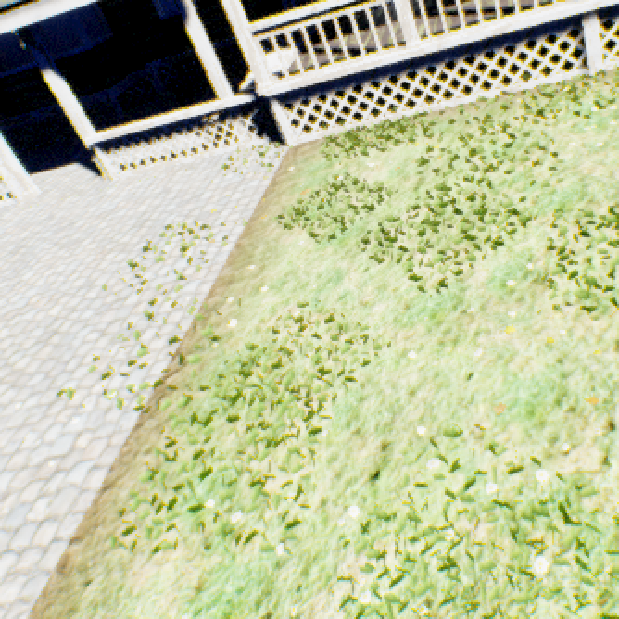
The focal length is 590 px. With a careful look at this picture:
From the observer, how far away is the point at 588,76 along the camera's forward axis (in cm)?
782

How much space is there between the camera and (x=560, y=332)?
4.61 meters

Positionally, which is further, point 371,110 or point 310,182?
point 371,110

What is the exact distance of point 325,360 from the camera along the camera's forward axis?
18.2 ft

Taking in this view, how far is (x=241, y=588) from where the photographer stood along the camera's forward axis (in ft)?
13.9

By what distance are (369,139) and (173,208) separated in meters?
3.32

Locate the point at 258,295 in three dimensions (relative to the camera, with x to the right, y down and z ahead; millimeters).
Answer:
(-539, -198, 6759)

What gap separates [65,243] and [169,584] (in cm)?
695

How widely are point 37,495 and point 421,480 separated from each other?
3394 millimetres

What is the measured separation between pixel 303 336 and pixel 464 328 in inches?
62.3

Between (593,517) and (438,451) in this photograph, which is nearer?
(593,517)

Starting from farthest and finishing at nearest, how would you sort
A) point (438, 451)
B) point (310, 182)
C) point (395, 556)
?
1. point (310, 182)
2. point (438, 451)
3. point (395, 556)

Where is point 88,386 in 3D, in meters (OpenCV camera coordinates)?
(-2.26, 0.73, 6.65)

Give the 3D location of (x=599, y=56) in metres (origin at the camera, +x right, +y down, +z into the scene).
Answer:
(4.19, -3.63, 7.71)

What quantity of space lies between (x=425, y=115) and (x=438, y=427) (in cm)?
589

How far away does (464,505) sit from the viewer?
4.01m

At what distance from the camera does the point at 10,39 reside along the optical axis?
679 inches

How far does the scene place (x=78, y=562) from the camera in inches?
195

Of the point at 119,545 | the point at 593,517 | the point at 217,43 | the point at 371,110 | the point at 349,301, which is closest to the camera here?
the point at 593,517

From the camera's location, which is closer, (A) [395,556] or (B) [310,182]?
(A) [395,556]

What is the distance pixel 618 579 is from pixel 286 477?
91.5 inches

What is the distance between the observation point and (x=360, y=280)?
246 inches

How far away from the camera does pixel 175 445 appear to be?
5475 millimetres
